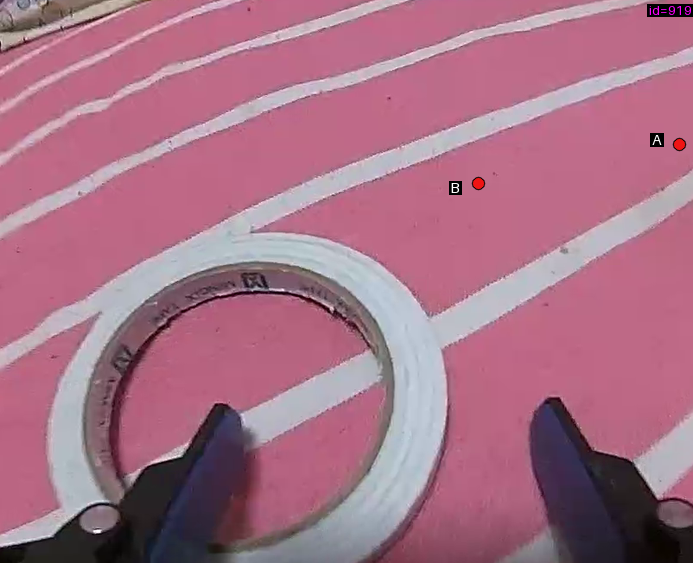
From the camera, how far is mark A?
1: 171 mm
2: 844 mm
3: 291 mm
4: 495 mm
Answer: 1
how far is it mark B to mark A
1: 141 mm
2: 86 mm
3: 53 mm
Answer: 2
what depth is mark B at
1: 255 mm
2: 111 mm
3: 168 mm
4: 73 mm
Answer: 3
